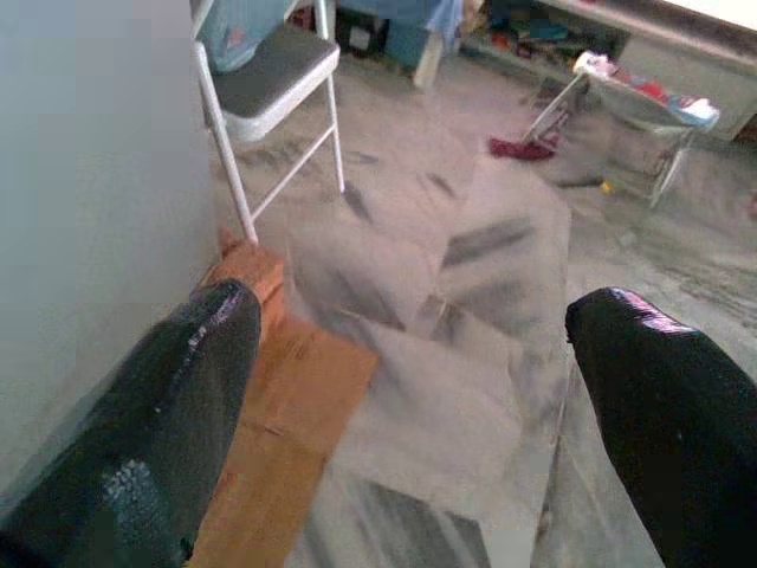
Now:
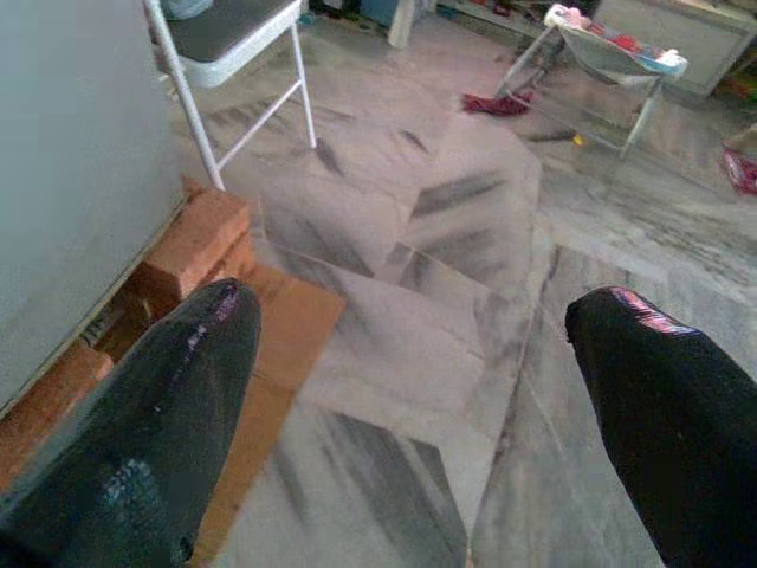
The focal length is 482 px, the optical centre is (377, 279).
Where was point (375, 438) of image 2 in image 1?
[411, 511]
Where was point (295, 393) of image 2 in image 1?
[326, 458]
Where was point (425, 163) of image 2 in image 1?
[453, 210]
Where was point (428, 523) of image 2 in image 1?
out of view
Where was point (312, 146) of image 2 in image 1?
[341, 190]
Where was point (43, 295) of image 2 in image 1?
[81, 373]
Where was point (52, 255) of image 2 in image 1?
[94, 331]
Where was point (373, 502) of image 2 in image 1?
out of view
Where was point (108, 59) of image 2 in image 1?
[163, 129]
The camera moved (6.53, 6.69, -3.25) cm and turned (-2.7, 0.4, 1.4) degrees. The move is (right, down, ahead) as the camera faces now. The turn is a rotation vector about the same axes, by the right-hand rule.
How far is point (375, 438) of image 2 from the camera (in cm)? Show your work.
In image 1: (411, 511)
Lens distortion: small
With the camera's turn undone = (411, 511) rotated by (2.7, -0.4, -1.4) degrees = (412, 483)
Disparity in y = 483 - 438 = 45 px
Pixels from centre = 483 - 279 = 204 px
Depth = (focal length · move down - pixels from centre · move ahead) / disparity = (482 · 6.69 - 204 · (-3.25)) / 45 = (3224.58 - (-663)) / 45 = 3887.58 / 45 = 86.4 cm
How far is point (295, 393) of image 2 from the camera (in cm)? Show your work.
In image 1: (326, 458)
Lens distortion: small
With the camera's turn undone = (326, 458) rotated by (2.7, -0.4, -1.4) degrees = (327, 434)
Disparity in y = 434 - 393 = 41 px
Pixels from centre = 434 - 279 = 155 px
Depth = (focal length · move down - pixels from centre · move ahead) / disparity = (482 · 6.69 - 155 · (-3.25)) / 41 = (3224.58 - (-503.75)) / 41 = 3728.33 / 41 = 90.9 cm
